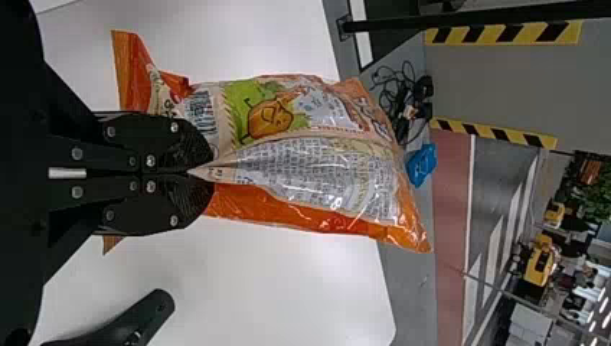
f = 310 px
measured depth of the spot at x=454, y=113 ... 213.9 cm
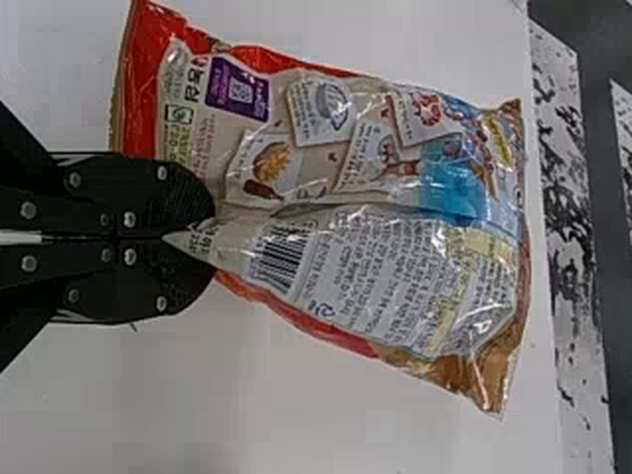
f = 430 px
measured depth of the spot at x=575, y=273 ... 170.2 cm
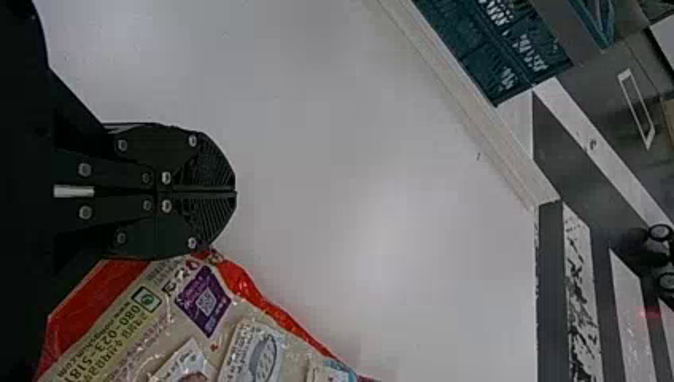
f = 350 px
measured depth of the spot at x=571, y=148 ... 288.7 cm
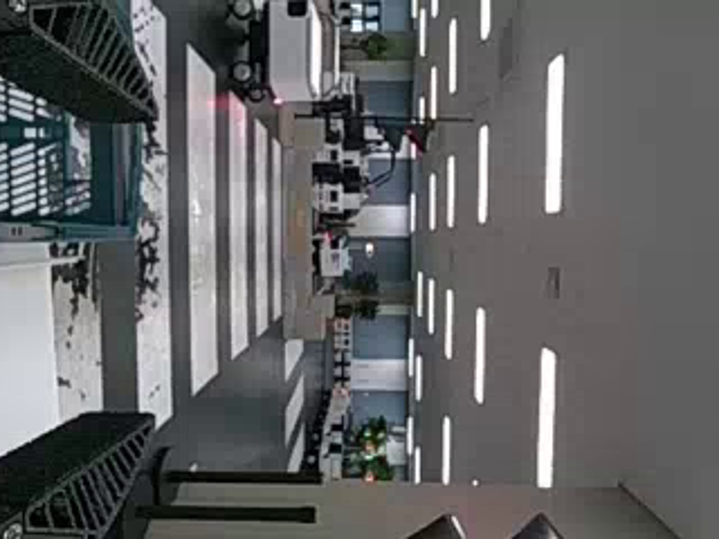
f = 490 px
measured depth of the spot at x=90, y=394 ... 195.3 cm
